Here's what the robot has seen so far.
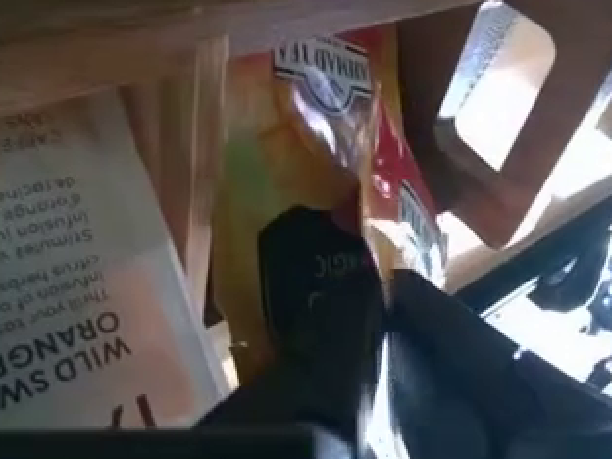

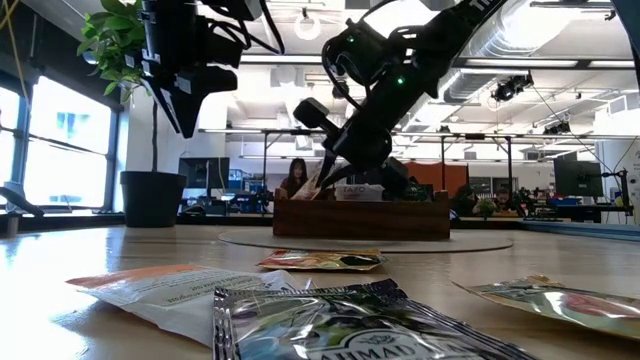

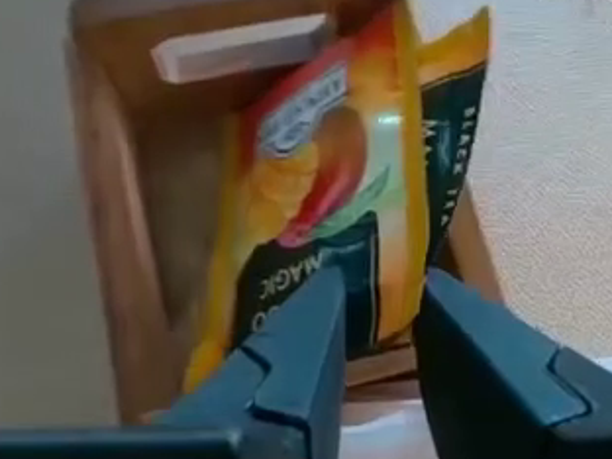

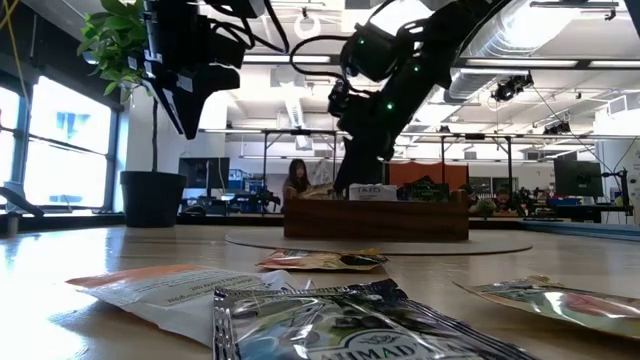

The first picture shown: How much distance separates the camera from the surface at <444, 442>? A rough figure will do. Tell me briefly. I'd estimate 76 mm.
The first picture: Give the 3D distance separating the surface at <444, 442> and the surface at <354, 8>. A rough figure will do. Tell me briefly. 58 mm or so.
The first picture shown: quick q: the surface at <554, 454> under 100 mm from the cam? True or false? True
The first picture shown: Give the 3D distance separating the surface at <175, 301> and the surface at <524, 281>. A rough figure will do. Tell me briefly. About 351 mm, straight-line.
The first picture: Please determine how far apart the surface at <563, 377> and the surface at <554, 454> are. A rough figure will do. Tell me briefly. About 21 mm apart.
